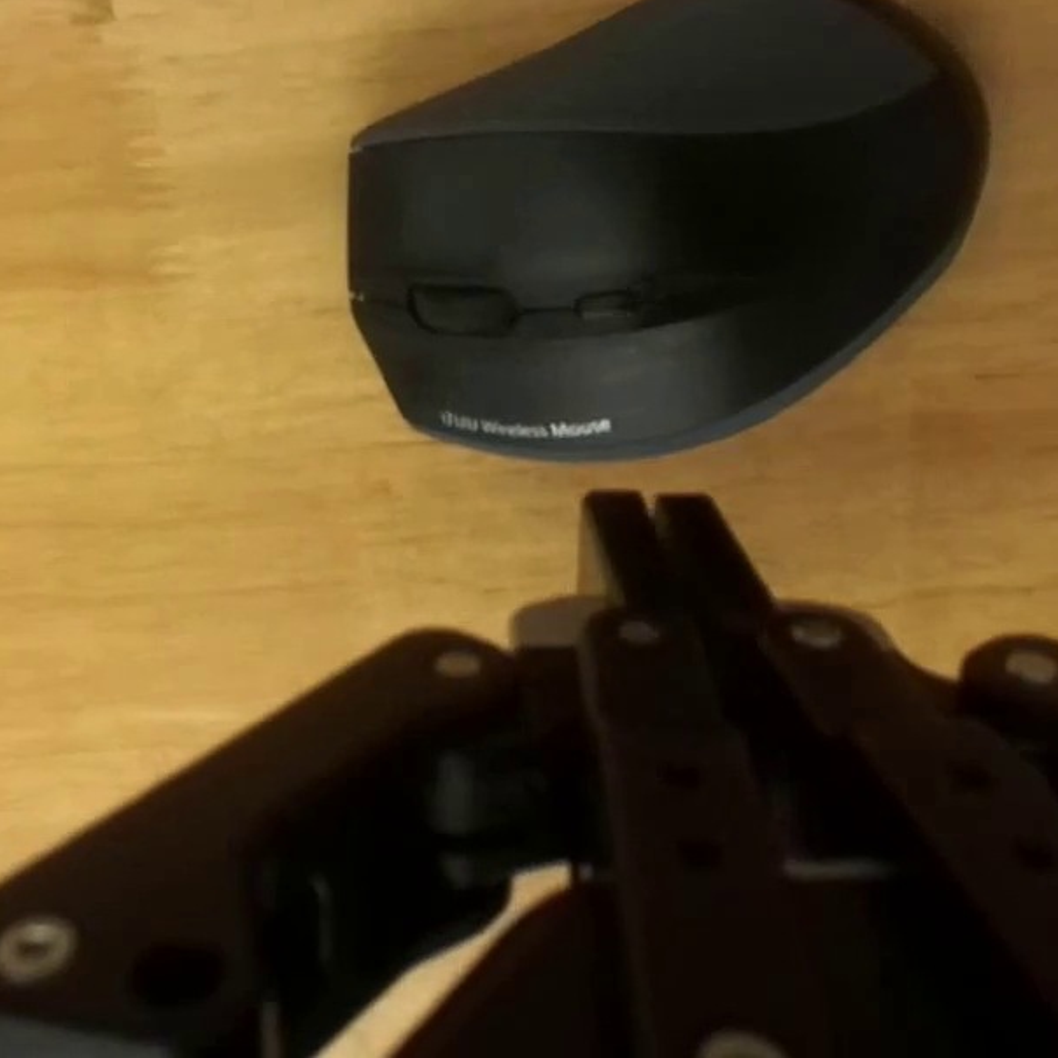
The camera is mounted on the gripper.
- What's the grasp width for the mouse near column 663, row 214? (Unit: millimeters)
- The breadth of the mouse near column 663, row 214 is about 67 mm.
